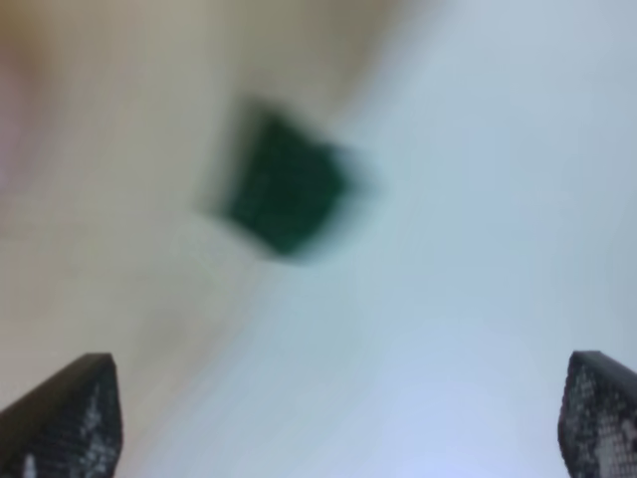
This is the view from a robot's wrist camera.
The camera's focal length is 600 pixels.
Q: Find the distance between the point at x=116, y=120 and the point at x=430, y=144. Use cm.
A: About 13.9 centimeters
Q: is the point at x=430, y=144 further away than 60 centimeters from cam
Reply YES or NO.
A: NO
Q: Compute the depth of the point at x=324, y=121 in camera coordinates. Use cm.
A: About 26.1 centimeters
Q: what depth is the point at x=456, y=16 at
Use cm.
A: About 25.0 centimeters
